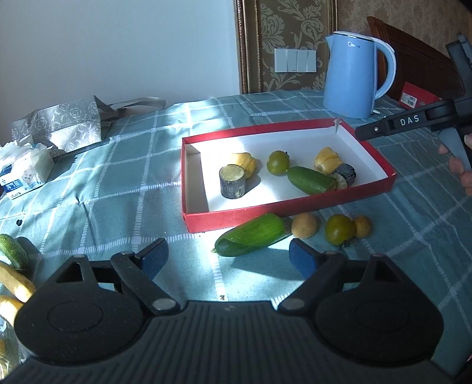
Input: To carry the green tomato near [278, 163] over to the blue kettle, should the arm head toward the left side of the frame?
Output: no
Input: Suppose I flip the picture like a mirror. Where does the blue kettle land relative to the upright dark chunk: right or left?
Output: left
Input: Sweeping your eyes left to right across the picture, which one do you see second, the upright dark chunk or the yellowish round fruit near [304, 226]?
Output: the yellowish round fruit
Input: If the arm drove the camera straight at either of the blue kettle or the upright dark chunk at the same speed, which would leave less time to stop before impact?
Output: the upright dark chunk
